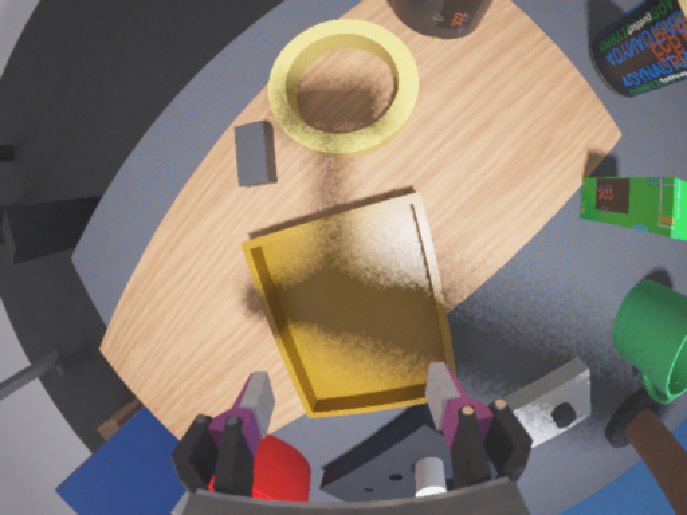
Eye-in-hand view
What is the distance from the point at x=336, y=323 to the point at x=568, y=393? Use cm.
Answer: 22.3 cm
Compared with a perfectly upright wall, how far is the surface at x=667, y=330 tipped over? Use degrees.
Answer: 0 degrees
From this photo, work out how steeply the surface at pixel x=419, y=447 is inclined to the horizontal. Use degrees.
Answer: 0 degrees
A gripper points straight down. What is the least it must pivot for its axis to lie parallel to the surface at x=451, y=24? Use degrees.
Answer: 2 degrees
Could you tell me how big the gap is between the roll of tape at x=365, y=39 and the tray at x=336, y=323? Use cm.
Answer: 3.5 cm
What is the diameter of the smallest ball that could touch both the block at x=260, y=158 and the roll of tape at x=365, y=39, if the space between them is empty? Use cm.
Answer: 1.0 cm
